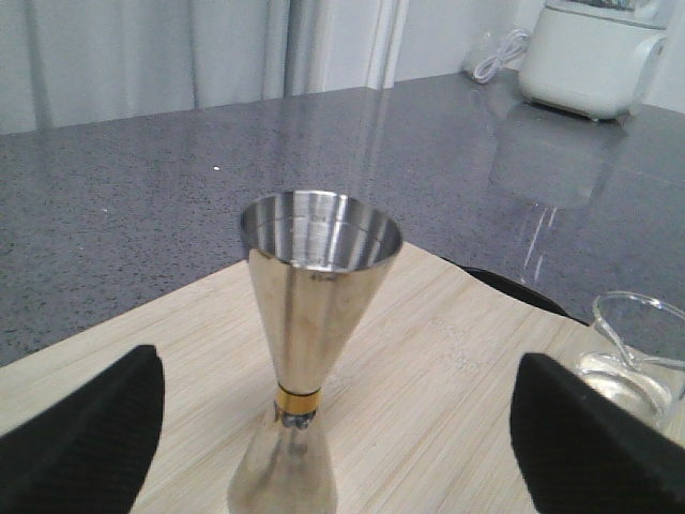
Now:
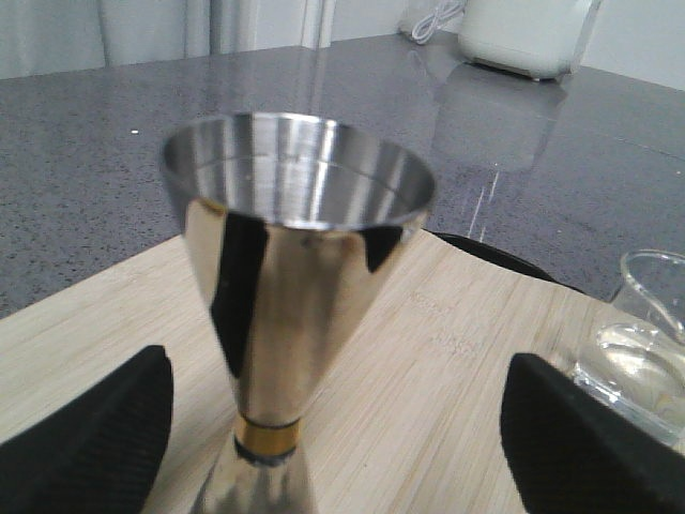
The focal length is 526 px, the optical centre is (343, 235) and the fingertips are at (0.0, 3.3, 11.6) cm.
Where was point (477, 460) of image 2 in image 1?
[465, 450]
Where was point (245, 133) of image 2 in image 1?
[289, 203]
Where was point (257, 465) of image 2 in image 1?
[287, 420]
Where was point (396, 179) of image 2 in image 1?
[381, 234]
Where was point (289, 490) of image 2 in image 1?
[308, 441]
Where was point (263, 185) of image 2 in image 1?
[300, 236]
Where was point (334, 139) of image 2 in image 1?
[345, 207]
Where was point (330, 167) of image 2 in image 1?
[342, 225]
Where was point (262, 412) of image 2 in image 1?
[292, 384]
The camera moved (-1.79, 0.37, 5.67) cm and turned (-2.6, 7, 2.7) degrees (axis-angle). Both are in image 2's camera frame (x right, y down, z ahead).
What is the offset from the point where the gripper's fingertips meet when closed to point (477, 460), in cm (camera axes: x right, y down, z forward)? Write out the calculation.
Same point in image 1: (465, 450)
Lens distortion: small
Corrected for the turn = (465, 450) rotated by (2.6, -7, -2.7) degrees = (406, 414)
Disparity in x = 406 − 477 = -71 px
Pixels from centre = 406 − 343 = 63 px
Depth = (focal length × move right − pixels from centre × move ahead) / disparity = (526 × (-1.79) − 63 × 5.67) / (-71) = (-941.54 − 357.21) / (-71) = -1298.75 / (-71) = 18.3 cm
Right of the camera = (x − centre x) × depth / focal length = (477 − 343) × 18.3 / 526 = 4.7 cm
Down from the camera = (y − centre y) × depth / focal length = (460 − 235) × 18.3 / 526 = 7.8 cm
Offset = (right, down, depth) − fingertips = (4.7, 7.8, 18.3) − (0.0, 3.3, 11.6) = (4.7, 4.5, 6.7) cm
Between the fingers? no
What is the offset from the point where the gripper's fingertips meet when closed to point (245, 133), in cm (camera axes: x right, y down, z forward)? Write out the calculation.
Same point in image 1: (289, 203)
Lens distortion: small
Corrected for the turn = (289, 203) rotated by (2.6, -7, -2.7) degrees = (221, 182)
Disparity in y = 182 − 133 = 49 px
Pixels from centre = 182 − 235 = -53 px
Depth = (focal length × move down − pixels from centre × move ahead) / disparity = (526 × 0.37 − (-53) × 5.67) / 49 = (194.62 − (-300.51)) / 49 = 495.13 / 49 = 10.1 cm
Right of the camera = (x − centre x) × depth / focal length = (245 − 343) × 10.1 / 526 = -1.9 cm
Down from the camera = (y − centre y) × depth / focal length = (133 − 235) × 10.1 / 526 = -2.0 cm
Offset = (right, down, depth) − fingertips = (-1.9, -2.0, 10.1) − (0.0, 3.3, 11.6) = (-1.9, -5.3, -1.5) cm
Between the fingers? no
